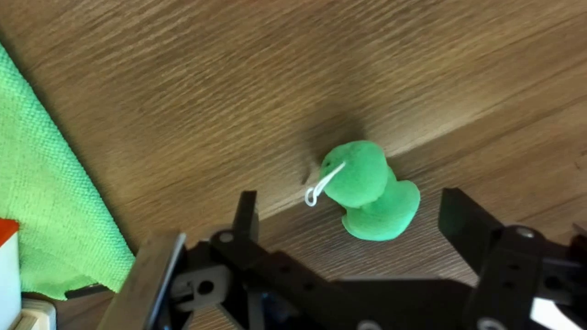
Please tell me whether the surface at [413, 39] or the surface at [239, 221] is farther from the camera.
Answer: I think the surface at [413, 39].
Of the surface at [175, 308] and the surface at [117, 241], which one is farther from the camera?
Answer: I think the surface at [117, 241].
please estimate depth for the surface at [282, 66]
Answer: 18.2 cm, roughly.
Depth reading at the surface at [271, 91]?
Answer: I'd estimate 18.9 cm.
quick q: the surface at [414, 189] under 30 cm from the cam? Reply YES or NO.
Answer: YES
The surface at [239, 221] from the surface at [271, 91], distance?
Answer: Estimated: 8.8 cm.
